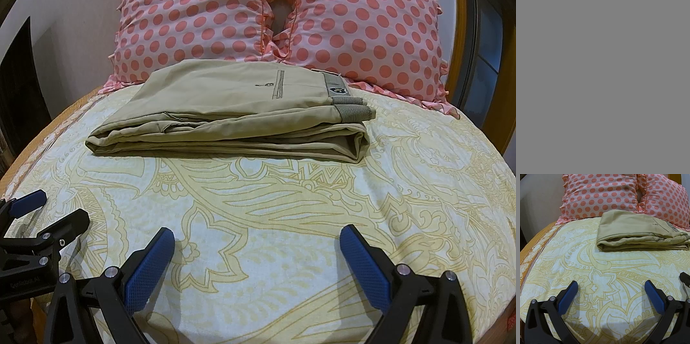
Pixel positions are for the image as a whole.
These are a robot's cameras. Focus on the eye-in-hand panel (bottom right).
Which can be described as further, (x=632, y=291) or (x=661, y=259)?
(x=661, y=259)

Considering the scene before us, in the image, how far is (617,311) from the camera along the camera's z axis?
0.09 meters

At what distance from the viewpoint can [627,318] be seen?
3.02 inches

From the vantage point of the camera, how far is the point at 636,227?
0.639 ft

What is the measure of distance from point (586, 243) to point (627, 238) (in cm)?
10.0

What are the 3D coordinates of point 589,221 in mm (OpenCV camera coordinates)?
(-75, -172, 333)

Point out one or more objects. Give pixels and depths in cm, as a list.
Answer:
- khaki pants (639,232): 15.6 cm
- yellow patterned sheet (598,268): 13.7 cm

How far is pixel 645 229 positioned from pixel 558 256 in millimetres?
223

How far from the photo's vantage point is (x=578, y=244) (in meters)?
0.20

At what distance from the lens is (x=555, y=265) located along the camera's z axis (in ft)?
0.48

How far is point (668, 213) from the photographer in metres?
0.29

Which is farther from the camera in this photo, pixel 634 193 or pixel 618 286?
pixel 634 193

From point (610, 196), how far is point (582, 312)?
44.9 cm

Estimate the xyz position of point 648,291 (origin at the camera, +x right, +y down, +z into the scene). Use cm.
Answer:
(5.7, 4.3, 8.8)

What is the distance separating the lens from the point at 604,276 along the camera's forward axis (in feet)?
0.41

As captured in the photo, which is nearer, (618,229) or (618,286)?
(618,286)

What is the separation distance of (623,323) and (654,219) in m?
0.39

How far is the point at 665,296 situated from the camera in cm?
6.1
